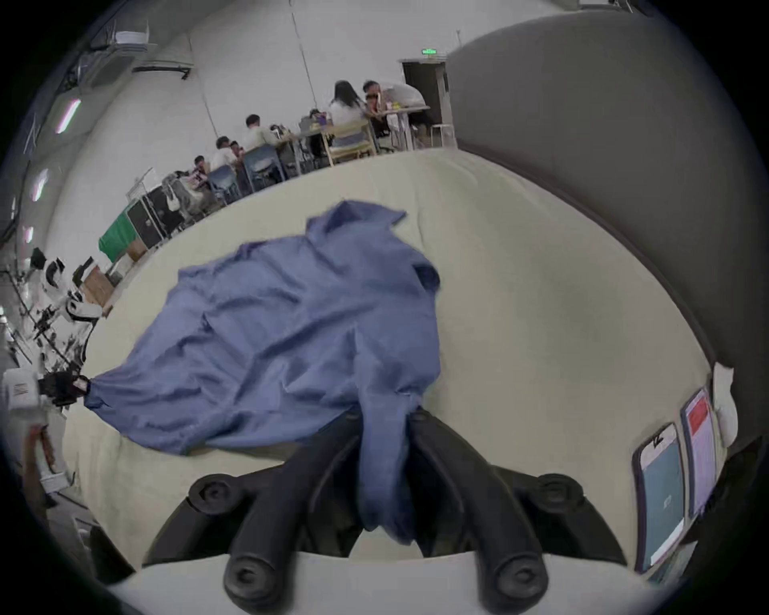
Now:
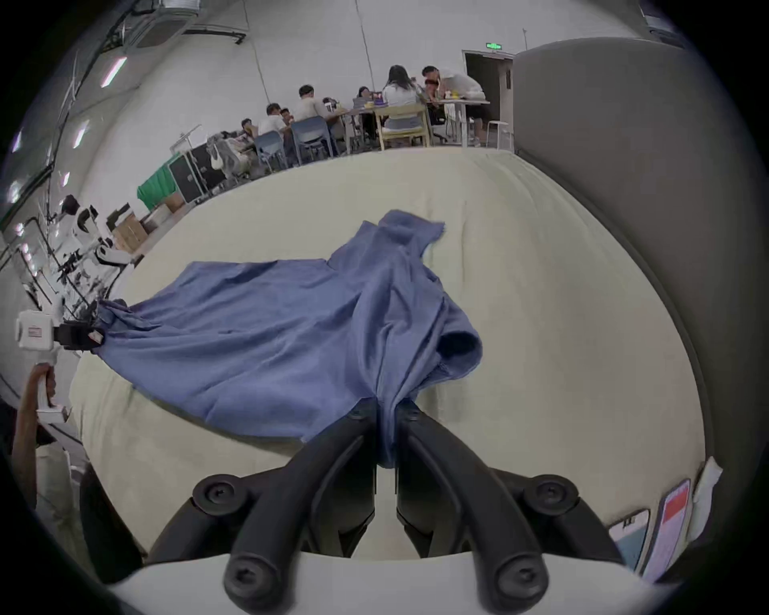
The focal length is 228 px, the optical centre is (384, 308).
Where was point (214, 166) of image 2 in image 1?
[171, 207]
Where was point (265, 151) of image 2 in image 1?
[219, 187]
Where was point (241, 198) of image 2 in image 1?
[202, 230]
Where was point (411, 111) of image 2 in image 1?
[355, 128]
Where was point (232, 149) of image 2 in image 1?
[187, 188]
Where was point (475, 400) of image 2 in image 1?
[460, 352]
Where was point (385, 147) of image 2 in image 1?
[334, 164]
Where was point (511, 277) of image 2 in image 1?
[469, 244]
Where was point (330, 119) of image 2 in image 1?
[279, 145]
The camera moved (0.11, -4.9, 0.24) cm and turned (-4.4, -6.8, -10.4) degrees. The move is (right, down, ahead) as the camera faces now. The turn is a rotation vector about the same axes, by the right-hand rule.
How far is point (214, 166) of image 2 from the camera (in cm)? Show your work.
Same point in image 1: (171, 207)
Lens distortion: too large to triangulate
Depth: about 243.7 cm
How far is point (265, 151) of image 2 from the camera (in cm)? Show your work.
Same point in image 1: (219, 187)
Lens distortion: too large to triangulate
Depth: about 256.1 cm
